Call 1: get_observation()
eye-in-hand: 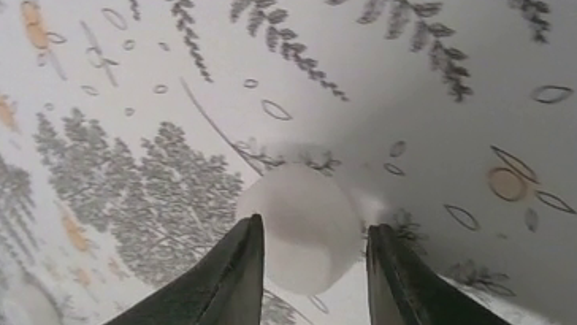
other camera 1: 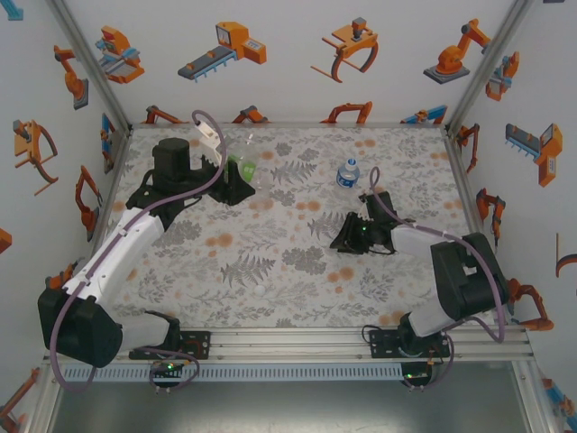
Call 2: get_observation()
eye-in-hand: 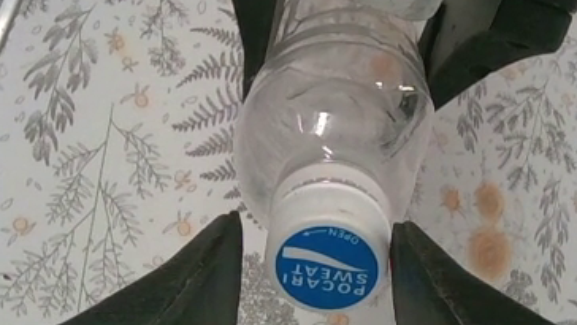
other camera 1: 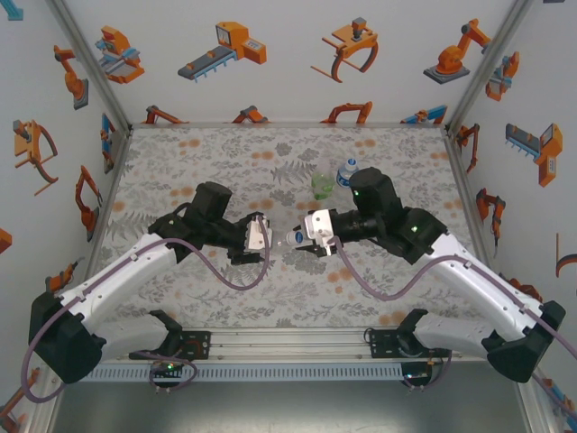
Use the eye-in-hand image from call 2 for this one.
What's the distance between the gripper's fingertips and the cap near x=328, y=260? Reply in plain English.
The gap is 0.7 cm.
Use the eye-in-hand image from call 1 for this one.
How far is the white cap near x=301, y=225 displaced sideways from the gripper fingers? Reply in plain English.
Just about 0.4 cm left.
